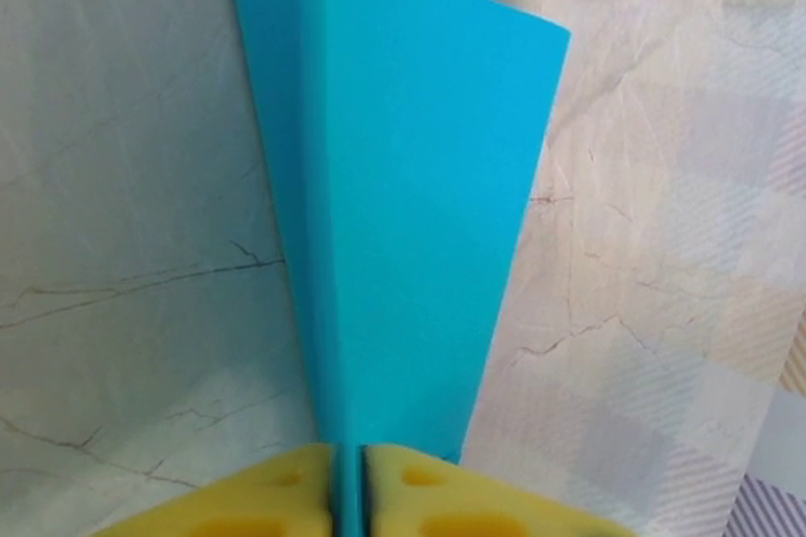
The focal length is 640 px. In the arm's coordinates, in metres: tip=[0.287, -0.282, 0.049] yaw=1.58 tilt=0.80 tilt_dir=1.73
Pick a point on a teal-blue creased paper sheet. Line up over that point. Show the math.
Teal-blue creased paper sheet: at (396, 169)
Where the gripper would land: (226, 393)
Offset right in the picture: about 0.034 m
Offset up in the picture: about 0.037 m
Picture right, in the arm's axes = (cos(yaw), sin(yaw)) = (cos(1.58), sin(1.58)) = (-0.009, 1.000)
Picture up, in the arm's axes = (-sin(yaw), cos(yaw)) = (-1.000, -0.009)
Move = offset right * picture right + offset up * picture up = 0.034 * (-0.009, 1.000) + 0.037 * (-1.000, -0.009) = (-0.037, 0.034) m
New position = tip + move = (0.287, -0.282) + (-0.037, 0.034) = (0.250, -0.248) m
Length of the move = sqrt((-0.037)^2 + 0.034^2) = 0.050 m
Already lined up (within 0.02 m)? 0.050 >= 0.02, so no
